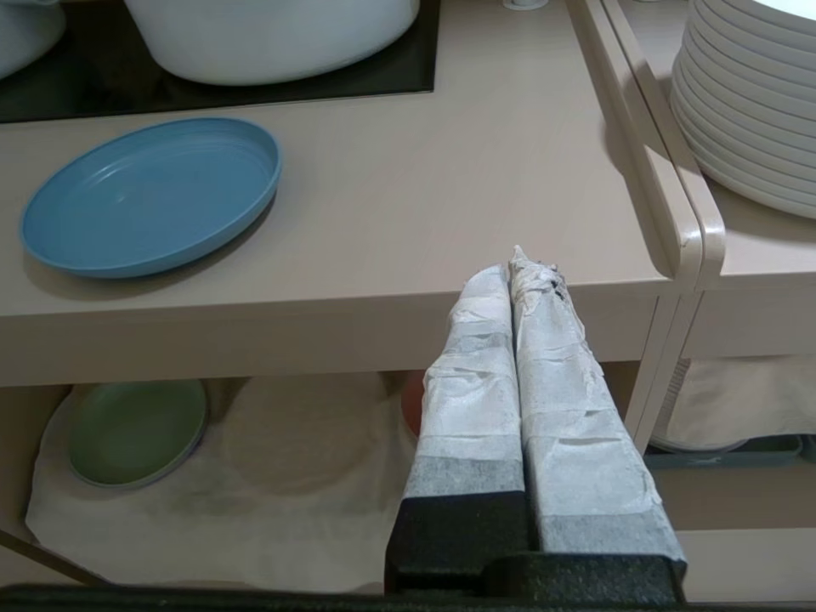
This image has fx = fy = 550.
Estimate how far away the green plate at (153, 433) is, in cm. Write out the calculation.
Actual span ~ 20.0 cm
Edge pixels: (68, 437), (204, 431)
Apparent span = sqrt((204 - 68)**2 + (437 - 431)**2) = 136 px
Distance from the camera = focal length * actual span / apparent span = 550 * 20.0 / 136 = 80.9 cm
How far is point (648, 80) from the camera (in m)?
0.46
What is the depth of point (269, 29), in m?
0.52
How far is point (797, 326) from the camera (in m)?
0.39
